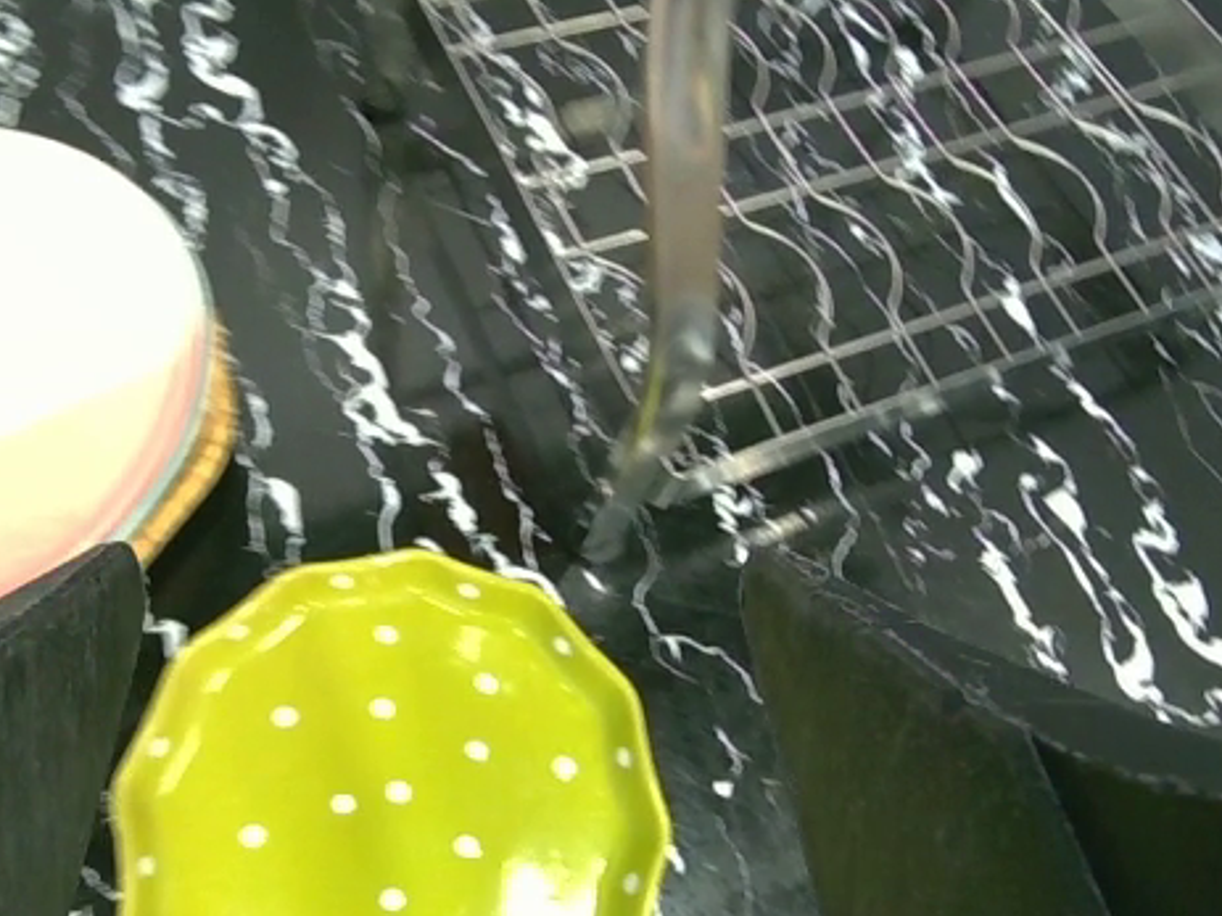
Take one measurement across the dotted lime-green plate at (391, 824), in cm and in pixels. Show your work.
Actual size ≈ 19.5 cm
Opposite edges: (114, 810), (663, 810)
Size in pixels = 663 - 114 = 549 px
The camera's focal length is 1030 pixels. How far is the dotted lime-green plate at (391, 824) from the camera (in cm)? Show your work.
Depth = focal length * actual size / size in pixels = 1030 * 19.5 / 549 = 36.6 cm
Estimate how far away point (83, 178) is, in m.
0.38
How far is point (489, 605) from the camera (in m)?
0.41
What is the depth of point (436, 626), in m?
0.41
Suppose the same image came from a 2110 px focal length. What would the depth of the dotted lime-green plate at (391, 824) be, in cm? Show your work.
Depth = focal length * actual size / size in pixels = 2110 * 19.5 / 549 = 74.9 cm
